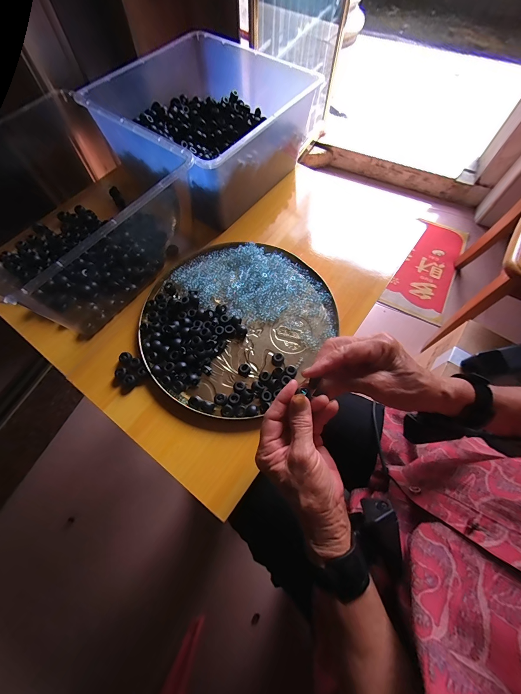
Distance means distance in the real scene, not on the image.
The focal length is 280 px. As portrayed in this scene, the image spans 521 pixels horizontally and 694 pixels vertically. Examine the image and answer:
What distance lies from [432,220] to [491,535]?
1466 millimetres

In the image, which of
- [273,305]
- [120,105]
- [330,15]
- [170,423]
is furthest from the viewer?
[330,15]

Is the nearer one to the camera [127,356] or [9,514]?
[127,356]

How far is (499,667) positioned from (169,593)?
110.6cm

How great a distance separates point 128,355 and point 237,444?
0.667ft

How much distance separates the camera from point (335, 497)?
0.871ft

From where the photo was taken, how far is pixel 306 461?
257 millimetres

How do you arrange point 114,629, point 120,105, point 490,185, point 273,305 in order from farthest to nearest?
point 490,185 > point 114,629 > point 120,105 > point 273,305

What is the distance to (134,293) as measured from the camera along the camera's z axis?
44.8 cm

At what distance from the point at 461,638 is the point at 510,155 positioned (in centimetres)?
151.6

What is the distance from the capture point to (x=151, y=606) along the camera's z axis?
35.64 inches

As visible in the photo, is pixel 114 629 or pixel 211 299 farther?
pixel 114 629

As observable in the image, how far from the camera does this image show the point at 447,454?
37.9cm

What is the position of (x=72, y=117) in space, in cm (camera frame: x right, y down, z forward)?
(-33.3, -40.6, 49.3)

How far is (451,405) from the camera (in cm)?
28.6

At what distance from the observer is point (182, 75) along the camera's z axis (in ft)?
1.836

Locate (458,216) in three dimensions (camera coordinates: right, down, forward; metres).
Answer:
(0.887, -0.583, 1.249)

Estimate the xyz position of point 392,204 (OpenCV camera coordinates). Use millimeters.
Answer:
(649, -703, 1375)

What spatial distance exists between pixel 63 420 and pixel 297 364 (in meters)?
0.921

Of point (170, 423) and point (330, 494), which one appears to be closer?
point (330, 494)

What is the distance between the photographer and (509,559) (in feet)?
0.708

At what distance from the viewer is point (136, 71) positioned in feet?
1.632

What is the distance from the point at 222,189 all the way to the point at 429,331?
0.901 metres
